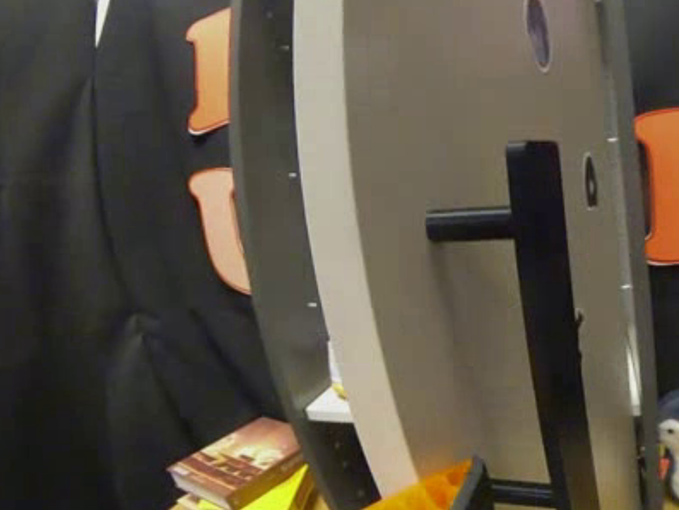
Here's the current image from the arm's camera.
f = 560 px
Operator: What is the distance between the cabinet @ [274, 195] and the pale shelf @ [329, 404], measured point to point?
Robot: 247 millimetres
Operator: What is the distance between the surface at [206, 303] and the surface at [240, 377], measured point to point?
Robot: 196 millimetres
Operator: What is the distance between the surface at [385, 452] and the surface at [678, 257], measured point to point?
Robot: 921 millimetres
Operator: What is the distance between the surface at [204, 88] and the surface at [175, 243], measured point to point?
Robot: 389 millimetres
Operator: Is the pale shelf @ [329, 404] nearer to the camera than the surface at [175, 243], or the other way round?
Robot: the pale shelf @ [329, 404]
